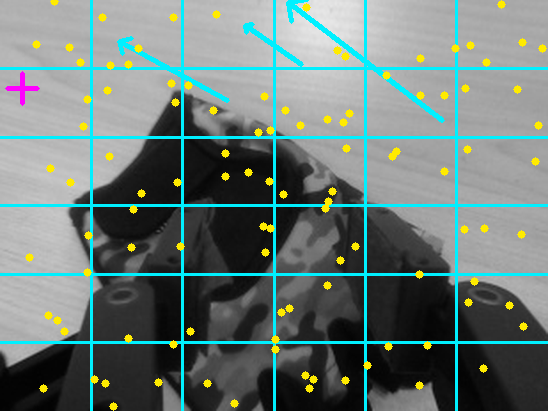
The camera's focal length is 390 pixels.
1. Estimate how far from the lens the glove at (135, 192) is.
Close to 13.5 centimetres.
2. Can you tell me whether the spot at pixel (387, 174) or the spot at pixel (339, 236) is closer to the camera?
Pretty sure it's the spot at pixel (339, 236).
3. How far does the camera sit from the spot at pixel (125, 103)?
I'd say 17.1 centimetres.
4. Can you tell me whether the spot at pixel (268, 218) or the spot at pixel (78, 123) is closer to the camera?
The spot at pixel (268, 218) is nearer.
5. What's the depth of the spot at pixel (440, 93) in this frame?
Around 17.2 centimetres.
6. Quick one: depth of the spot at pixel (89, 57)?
The spot at pixel (89, 57) sits about 18.5 centimetres away.
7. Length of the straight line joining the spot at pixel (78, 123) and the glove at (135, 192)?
Approximately 5.8 centimetres.
